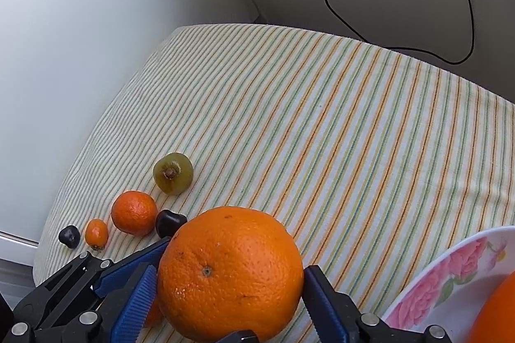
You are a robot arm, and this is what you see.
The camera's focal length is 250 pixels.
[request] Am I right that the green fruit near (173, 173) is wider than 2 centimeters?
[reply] yes
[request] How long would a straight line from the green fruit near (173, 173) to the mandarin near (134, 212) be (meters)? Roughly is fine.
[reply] 0.04 meters
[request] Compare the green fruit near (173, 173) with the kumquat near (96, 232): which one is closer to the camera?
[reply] the green fruit
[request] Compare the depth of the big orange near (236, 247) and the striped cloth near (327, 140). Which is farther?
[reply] the striped cloth
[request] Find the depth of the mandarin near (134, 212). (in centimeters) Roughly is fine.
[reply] 18 centimeters
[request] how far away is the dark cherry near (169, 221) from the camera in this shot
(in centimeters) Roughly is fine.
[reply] 18 centimeters
